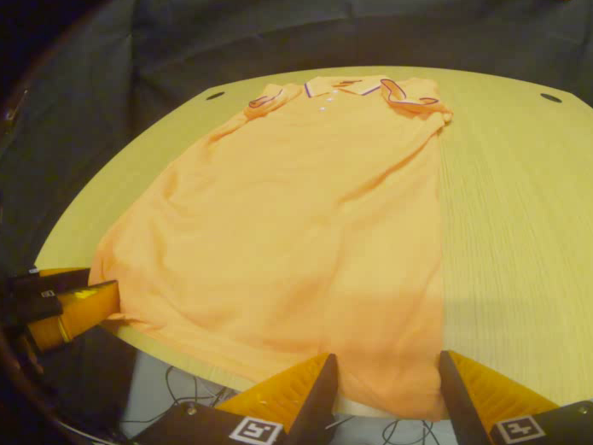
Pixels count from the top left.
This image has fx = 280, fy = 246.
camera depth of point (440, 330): 0.133 m
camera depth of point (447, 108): 0.288 m
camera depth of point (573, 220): 0.148 m
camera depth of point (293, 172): 0.280 m
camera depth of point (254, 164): 0.312 m
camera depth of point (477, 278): 0.148 m
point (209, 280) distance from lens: 0.207 m
